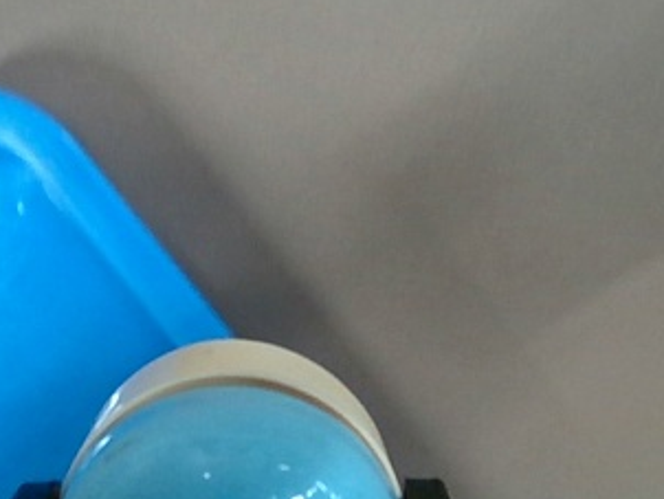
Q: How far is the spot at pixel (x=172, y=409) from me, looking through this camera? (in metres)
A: approx. 0.133 m
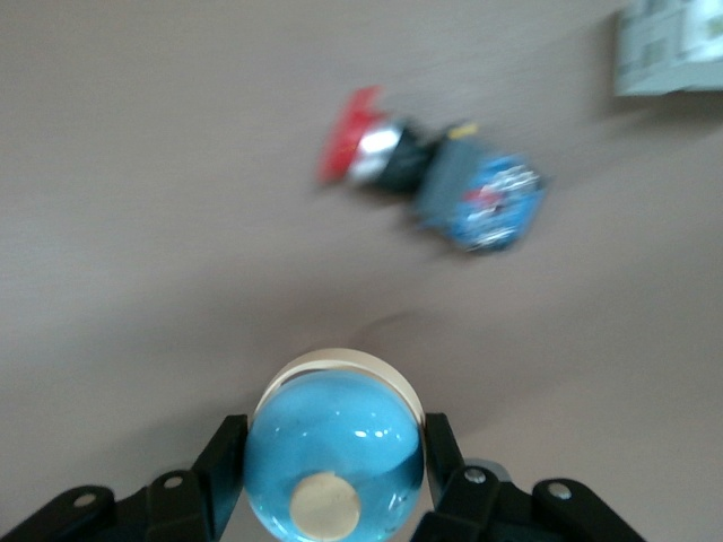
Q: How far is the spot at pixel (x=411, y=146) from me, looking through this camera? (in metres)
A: approx. 0.159 m
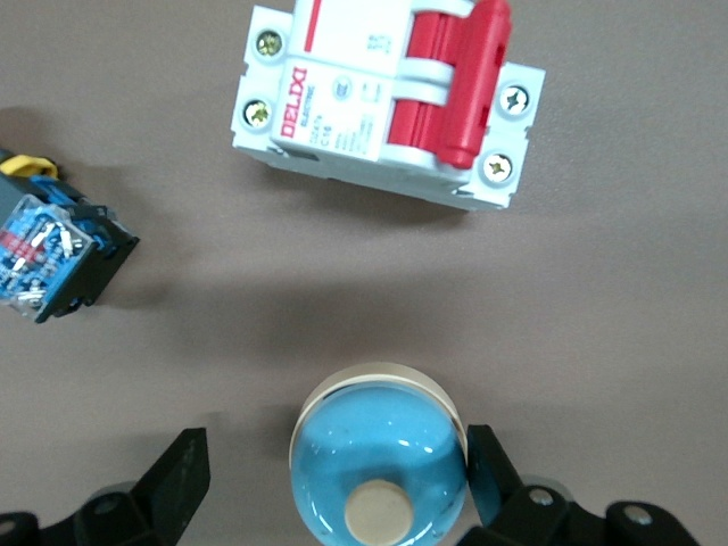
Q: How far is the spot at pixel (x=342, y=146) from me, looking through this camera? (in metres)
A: approx. 0.092 m
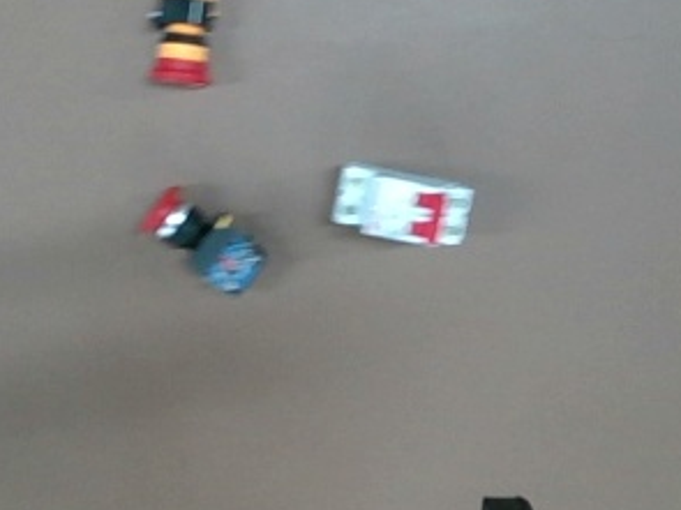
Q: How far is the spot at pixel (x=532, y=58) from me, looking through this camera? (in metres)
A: approx. 0.580 m
